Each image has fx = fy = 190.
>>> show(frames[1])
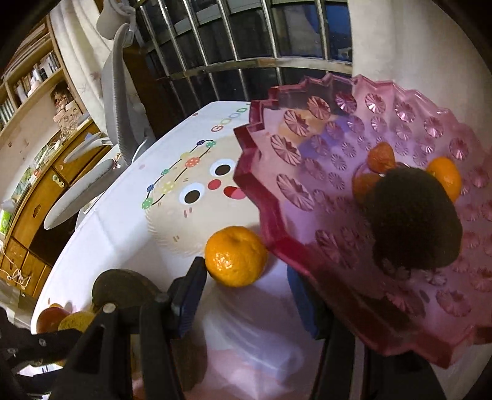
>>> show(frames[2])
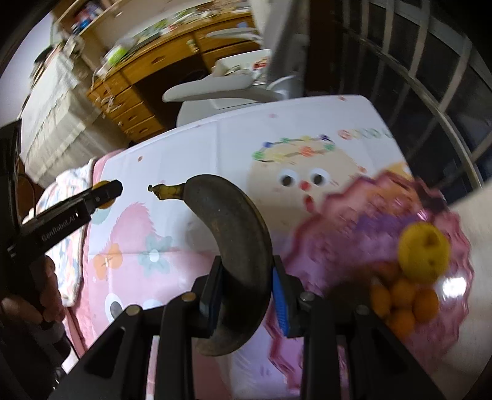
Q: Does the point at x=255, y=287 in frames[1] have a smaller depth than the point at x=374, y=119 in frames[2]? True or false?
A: true
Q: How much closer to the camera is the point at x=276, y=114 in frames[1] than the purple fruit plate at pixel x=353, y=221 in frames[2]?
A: 4.3 cm
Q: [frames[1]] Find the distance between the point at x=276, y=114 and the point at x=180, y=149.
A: ~17.1 cm
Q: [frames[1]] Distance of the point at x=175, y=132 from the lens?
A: ~30.0 cm
